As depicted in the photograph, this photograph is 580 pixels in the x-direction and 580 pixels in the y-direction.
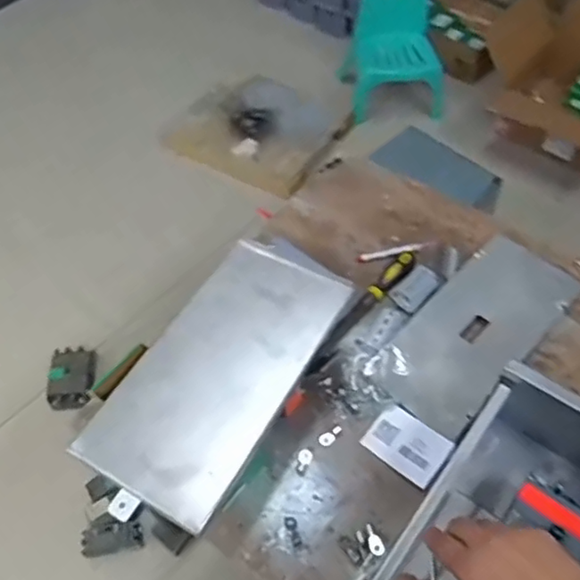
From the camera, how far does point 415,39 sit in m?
2.077

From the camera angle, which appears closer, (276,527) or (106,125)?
(276,527)

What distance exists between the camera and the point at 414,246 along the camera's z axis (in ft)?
3.357

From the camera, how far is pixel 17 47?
6.693ft

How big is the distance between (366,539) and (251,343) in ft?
0.942

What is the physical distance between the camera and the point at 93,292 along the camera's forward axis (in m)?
2.263

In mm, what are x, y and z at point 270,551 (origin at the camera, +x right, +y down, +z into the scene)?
(-24, 329, 766)

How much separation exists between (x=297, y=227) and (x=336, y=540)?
54.1 cm

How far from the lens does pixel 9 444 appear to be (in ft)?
5.222

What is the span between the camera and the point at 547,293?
3.196 feet

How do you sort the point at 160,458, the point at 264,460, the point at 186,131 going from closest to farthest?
the point at 160,458
the point at 264,460
the point at 186,131

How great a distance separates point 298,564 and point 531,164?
69.25 inches

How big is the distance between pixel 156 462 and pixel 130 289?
1.625 metres

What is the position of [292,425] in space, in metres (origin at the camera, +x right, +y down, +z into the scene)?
(0.003, 0.193, 0.868)

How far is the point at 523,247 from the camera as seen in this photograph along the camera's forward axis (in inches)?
39.52

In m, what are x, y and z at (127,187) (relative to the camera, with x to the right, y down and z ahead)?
(-0.587, -0.368, 2.197)

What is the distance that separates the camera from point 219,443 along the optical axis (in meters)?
0.752

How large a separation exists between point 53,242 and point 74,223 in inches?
3.98

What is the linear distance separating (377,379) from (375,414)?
49 mm

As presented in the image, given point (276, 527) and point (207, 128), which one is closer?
point (276, 527)

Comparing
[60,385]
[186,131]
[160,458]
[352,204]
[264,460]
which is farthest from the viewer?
[186,131]

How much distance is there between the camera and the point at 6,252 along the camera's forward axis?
2.154m

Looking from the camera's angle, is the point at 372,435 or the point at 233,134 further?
the point at 233,134
